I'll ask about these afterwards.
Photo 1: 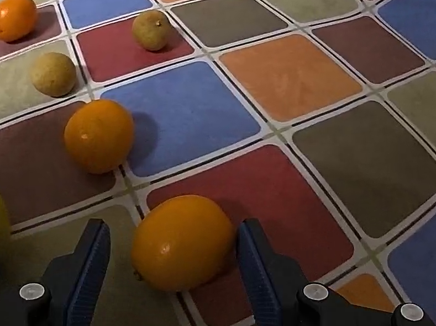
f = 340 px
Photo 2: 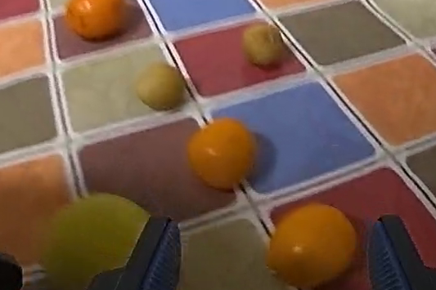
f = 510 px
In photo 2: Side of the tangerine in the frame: left.
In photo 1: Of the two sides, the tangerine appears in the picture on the left.
